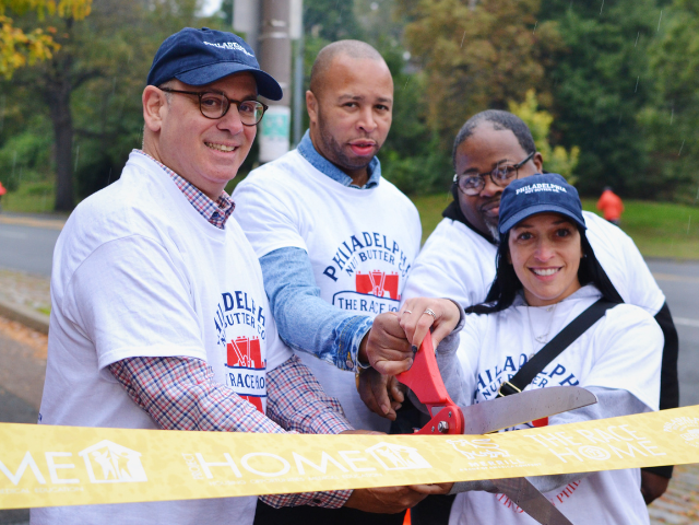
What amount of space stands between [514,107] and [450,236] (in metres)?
26.8

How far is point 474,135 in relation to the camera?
2.73 m

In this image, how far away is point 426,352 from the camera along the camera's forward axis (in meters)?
1.93

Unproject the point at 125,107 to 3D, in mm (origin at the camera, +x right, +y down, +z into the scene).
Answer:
(-10722, -7389, 36106)

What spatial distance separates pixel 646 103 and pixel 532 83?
9592 mm

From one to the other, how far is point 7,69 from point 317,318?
497 cm

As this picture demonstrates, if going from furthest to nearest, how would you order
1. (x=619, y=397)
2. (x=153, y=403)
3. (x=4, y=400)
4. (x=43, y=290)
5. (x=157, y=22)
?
(x=157, y=22), (x=43, y=290), (x=4, y=400), (x=619, y=397), (x=153, y=403)

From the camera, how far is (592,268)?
232 cm

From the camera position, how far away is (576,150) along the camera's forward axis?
28.8 m

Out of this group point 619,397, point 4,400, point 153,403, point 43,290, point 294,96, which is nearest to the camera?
point 153,403

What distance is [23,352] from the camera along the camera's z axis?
7567mm

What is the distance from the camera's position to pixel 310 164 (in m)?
2.66

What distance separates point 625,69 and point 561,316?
4006 centimetres

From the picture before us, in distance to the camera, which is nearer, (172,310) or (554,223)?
(172,310)

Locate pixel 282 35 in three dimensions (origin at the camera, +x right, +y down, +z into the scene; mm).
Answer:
(-391, -1321, 4374)

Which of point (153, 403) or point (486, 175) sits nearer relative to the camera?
point (153, 403)

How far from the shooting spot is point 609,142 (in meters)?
38.4

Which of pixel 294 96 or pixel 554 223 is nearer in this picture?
pixel 554 223

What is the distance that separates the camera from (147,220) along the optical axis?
5.70ft

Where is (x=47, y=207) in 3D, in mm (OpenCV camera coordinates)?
(-15311, -2798, 38439)

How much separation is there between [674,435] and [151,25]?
35.1 meters

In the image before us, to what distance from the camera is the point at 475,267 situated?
8.54 feet

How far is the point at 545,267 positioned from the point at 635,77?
132 ft
